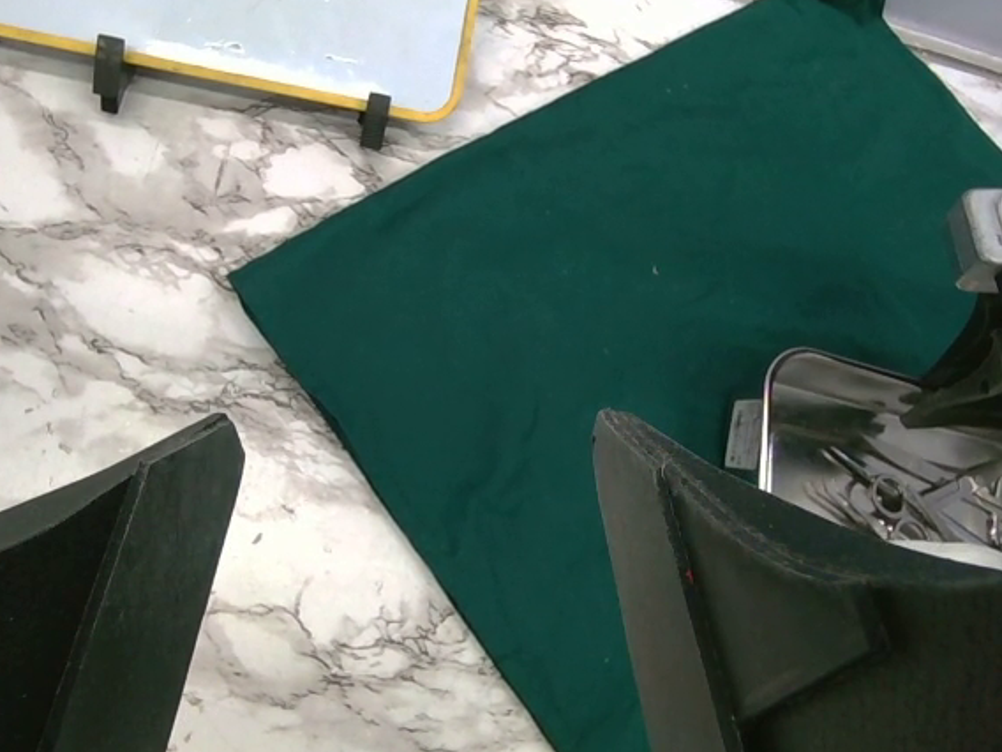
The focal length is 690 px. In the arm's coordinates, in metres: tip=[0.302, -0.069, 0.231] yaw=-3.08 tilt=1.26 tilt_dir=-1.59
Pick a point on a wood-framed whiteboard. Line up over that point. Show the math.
Wood-framed whiteboard: pixel (320, 6)
Spot straight below the gripper: (332, 538)
Gap right in the picture: about -0.027 m
Gap up in the picture: about 0.281 m
Picture right, in the arm's axes = (cos(yaw), sin(yaw)) = (cos(-3.08), sin(-3.08)) = (-0.998, -0.062)
Picture up, in the arm's axes = (-sin(yaw), cos(yaw)) = (0.062, -0.998)
Move = gap right * picture right + gap up * picture up = -0.027 * (-0.998, -0.062) + 0.281 * (0.062, -0.998) = (0.044, -0.279) m
New position = tip + move = (0.302, -0.069) + (0.044, -0.279) = (0.346, -0.348) m
Length of the move = sqrt(0.044^2 + (-0.279)^2) = 0.282 m
Lined up before the move (within 0.02 m)? 0.282 >= 0.02, so no
